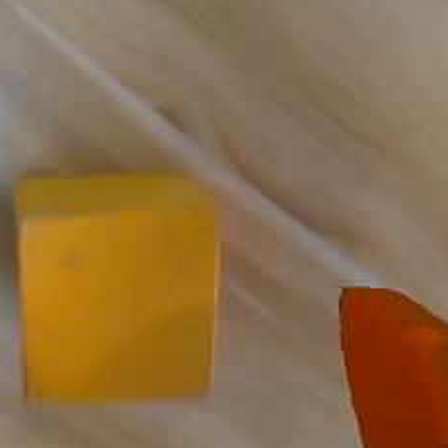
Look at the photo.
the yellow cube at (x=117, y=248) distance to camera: 14 cm
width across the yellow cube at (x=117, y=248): 4 cm
